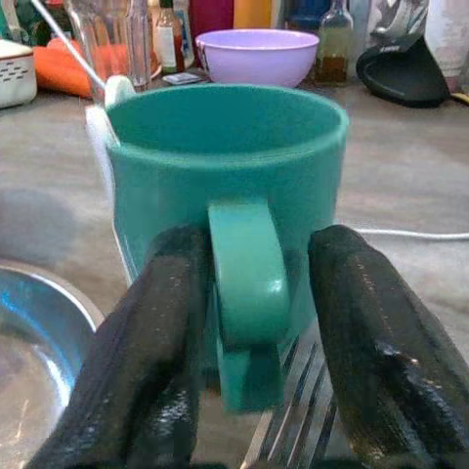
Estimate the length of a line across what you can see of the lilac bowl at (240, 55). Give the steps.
Physical span ~ 12.6 cm
Endpoints: (199, 53), (314, 59)
Apparent span = sqrt((314 - 199)**2 + (59 - 53)**2) = 115 px
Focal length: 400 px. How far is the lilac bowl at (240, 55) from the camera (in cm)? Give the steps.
Distance from the camera = focal length * physical span / apparent span = 400 * 12.6 / 115 = 43.8 cm
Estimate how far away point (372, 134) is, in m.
0.38
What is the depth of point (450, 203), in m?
0.27
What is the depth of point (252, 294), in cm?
7.7
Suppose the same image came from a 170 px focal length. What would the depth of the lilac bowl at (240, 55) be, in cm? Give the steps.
Distance from the camera = focal length * physical span / apparent span = 170 * 12.6 / 115 = 18.6 cm
